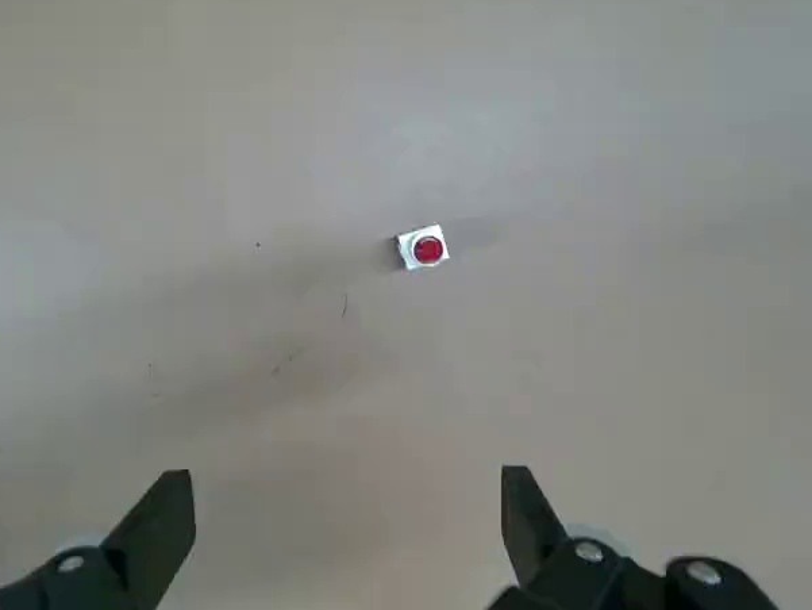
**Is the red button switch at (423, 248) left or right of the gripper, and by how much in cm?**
4.3 cm to the right.

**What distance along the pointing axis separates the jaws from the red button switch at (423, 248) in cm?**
29.1 cm.

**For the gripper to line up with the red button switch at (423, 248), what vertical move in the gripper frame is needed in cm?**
5.4 cm up.

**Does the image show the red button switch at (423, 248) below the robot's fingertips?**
No.

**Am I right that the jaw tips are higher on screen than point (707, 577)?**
Yes.

